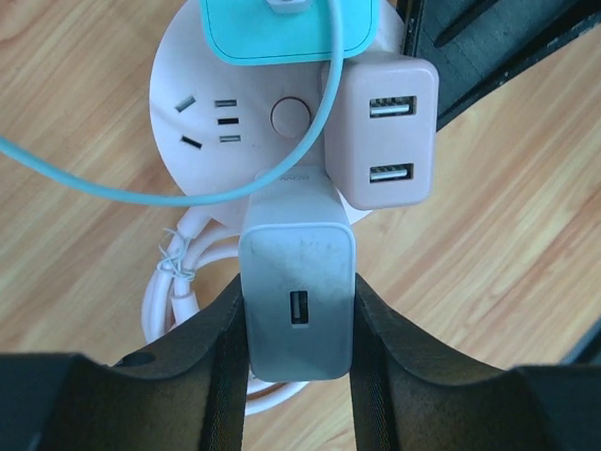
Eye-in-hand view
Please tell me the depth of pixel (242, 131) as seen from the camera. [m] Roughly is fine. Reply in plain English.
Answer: It's about 0.15 meters away.
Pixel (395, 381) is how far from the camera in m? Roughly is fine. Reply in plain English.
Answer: It's 0.07 meters away.
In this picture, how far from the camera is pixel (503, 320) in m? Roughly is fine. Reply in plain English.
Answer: Somewhere near 0.26 meters.
